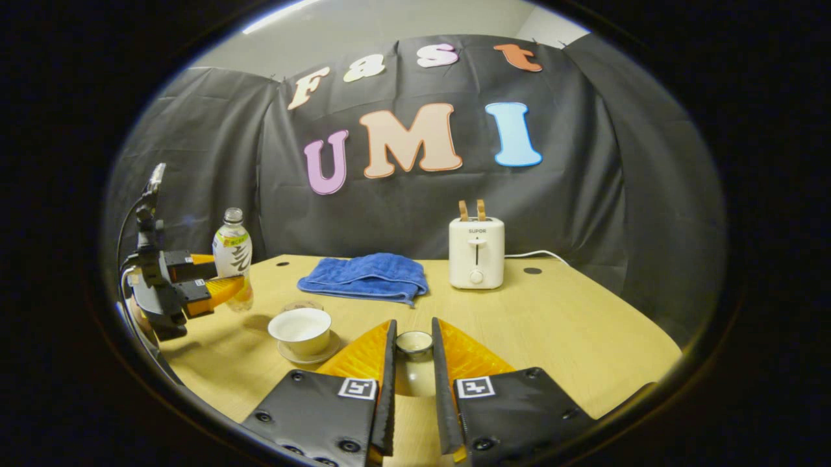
**If you index the photo as a matrix with rows counted from the top, does the white toaster sit in an earlier row than the cup?
1: yes
2: no**
1

**Making a collage where they overlap and the real depth order is kept, which of the white toaster or the cup goes in front?
1: the white toaster
2: the cup**
2

**Suppose a detector swapped the horizontal pixel positions of the cup and the white toaster, with x growing rightward. Would the x-value it gives the white toaster be too small or too large?
1: too small
2: too large**
1

**At a constant speed, which of the cup or the white toaster would the camera reach later if heading straight for it?
1: the white toaster
2: the cup**
1

**Sorting the cup and the white toaster by pixel row counted from the top, smallest first, which ends up first in the list: the white toaster or the cup?
1: the white toaster
2: the cup**
1

